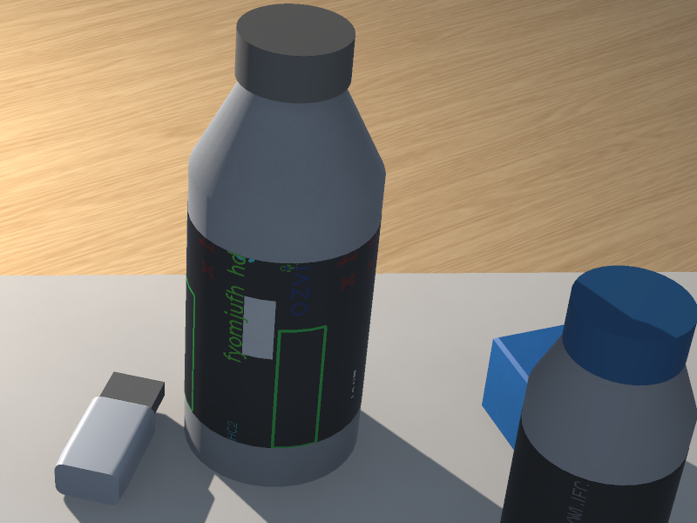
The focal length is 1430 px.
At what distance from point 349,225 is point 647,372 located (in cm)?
8.6

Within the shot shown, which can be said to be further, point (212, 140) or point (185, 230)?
point (185, 230)

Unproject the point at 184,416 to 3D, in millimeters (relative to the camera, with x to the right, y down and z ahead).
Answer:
(-49, 46, 425)

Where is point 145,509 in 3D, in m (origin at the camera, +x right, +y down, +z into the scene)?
(-0.057, 0.070, 0.400)

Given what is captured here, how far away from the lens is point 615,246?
44.18 inches

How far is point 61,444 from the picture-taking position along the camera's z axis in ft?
1.376

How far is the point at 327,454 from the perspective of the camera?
41.2 cm

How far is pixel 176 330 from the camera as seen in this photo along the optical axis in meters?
0.468

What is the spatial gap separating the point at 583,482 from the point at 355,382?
0.087 meters

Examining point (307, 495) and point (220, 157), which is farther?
point (307, 495)

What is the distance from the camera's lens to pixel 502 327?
48.4 centimetres

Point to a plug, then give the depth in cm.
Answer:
(110,440), 40.5 cm

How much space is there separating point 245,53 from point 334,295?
2.73 inches

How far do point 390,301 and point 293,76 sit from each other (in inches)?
6.15

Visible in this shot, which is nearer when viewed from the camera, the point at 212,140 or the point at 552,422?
the point at 552,422

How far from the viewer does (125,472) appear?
1.307 feet

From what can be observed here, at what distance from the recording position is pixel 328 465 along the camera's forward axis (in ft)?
1.365

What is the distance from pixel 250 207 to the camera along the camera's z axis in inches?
14.18
